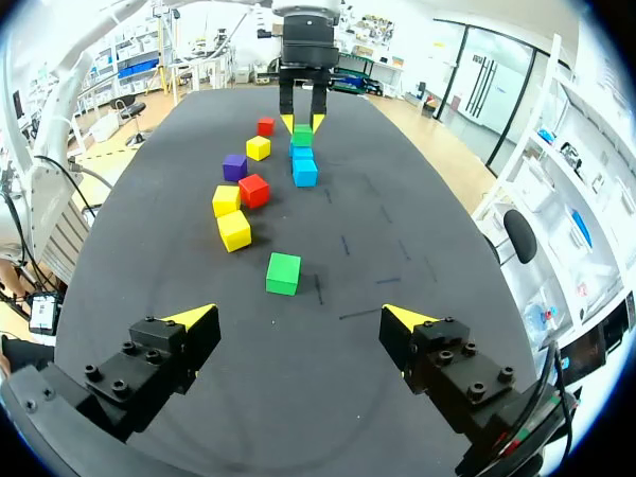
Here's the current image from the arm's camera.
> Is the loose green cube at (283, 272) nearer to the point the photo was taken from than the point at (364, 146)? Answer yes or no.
yes
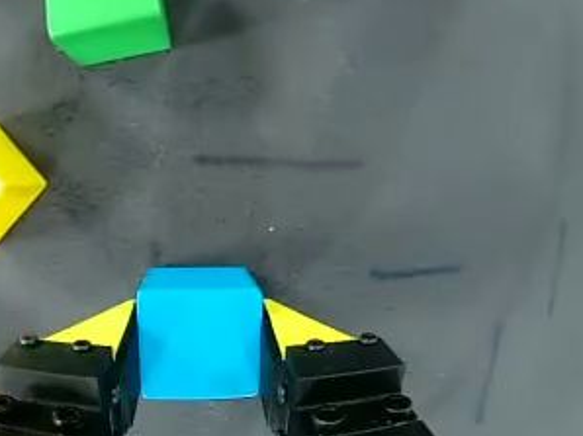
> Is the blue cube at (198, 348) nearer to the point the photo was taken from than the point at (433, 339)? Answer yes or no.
yes
